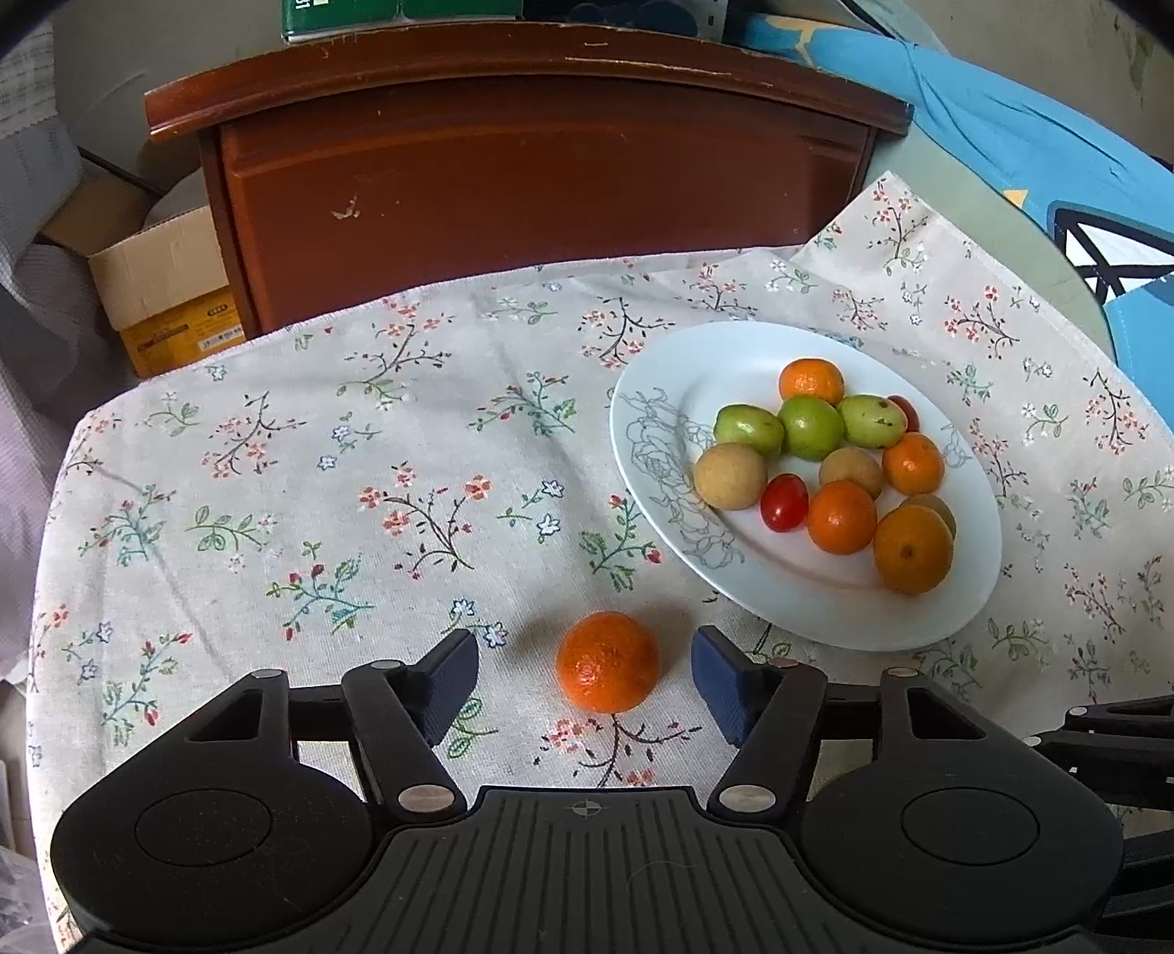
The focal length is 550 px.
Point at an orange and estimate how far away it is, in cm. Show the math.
Position in the image: (607, 663)
Edges: (557, 676), (659, 649)
Size in the image = sqrt((659 - 557)**2 + (676 - 649)**2) = 106 px
True size ~ 3.1 cm
Depth = focal length * true size / size in the image = 550 * 3.1 / 106 = 16.1 cm
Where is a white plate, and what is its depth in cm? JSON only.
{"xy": [661, 382], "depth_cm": 25.5}
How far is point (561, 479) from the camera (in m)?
0.224
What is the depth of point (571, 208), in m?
0.291
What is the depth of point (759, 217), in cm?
34.4
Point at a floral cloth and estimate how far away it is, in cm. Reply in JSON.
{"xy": [331, 478], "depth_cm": 21.6}
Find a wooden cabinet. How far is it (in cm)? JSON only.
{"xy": [529, 169], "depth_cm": 26.1}
